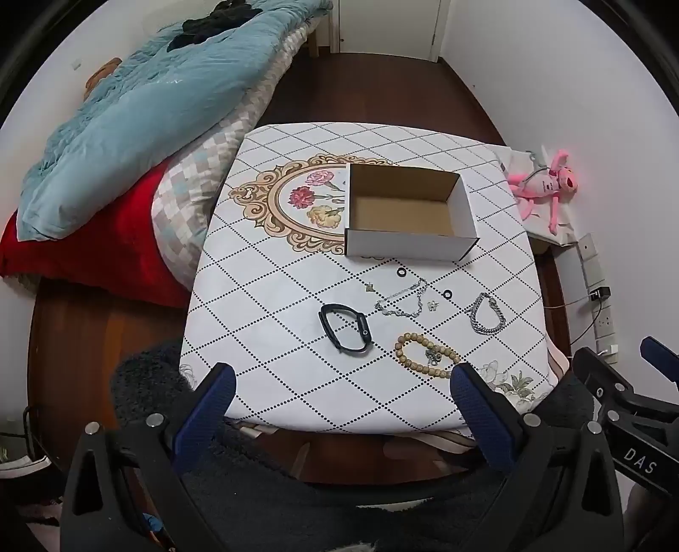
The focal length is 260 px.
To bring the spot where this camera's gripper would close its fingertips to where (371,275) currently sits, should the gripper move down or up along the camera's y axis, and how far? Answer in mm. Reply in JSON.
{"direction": "up", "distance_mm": 53}

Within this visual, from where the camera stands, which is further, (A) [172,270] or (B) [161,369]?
(A) [172,270]

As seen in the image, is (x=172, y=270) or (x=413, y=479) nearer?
(x=172, y=270)

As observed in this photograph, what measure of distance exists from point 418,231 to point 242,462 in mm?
400

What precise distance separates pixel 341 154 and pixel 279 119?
100.1cm

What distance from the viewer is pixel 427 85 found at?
1.333m

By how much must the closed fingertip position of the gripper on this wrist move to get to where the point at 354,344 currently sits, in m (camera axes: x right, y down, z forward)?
(0.016, 0.036, 0.196)

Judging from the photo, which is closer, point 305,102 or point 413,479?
point 413,479

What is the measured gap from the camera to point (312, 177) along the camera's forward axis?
42.1cm

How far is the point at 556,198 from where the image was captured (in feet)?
2.131

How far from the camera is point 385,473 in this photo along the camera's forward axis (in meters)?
0.616

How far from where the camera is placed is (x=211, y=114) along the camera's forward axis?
1.380ft

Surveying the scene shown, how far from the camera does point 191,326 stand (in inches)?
12.99

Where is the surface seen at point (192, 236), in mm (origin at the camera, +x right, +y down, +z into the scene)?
(-266, -92, 403)

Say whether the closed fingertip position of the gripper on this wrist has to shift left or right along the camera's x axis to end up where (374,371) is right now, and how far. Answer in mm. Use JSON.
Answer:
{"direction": "right", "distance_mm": 41}

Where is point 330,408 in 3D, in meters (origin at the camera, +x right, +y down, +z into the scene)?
(-0.014, 0.149, 0.298)

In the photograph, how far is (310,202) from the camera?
0.402 m

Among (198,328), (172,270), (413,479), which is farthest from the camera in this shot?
(413,479)

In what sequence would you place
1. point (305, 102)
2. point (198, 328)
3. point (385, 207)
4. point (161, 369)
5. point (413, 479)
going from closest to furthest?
point (161, 369), point (198, 328), point (385, 207), point (413, 479), point (305, 102)

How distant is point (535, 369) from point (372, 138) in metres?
0.511

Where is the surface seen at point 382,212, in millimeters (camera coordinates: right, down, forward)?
(63, -118, 392)

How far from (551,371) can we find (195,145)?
806mm

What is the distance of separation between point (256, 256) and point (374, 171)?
0.704 ft

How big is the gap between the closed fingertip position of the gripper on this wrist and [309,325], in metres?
0.209

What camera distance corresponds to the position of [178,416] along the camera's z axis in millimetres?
66

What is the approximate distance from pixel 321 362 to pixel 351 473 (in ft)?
1.764

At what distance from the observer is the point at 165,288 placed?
496 mm
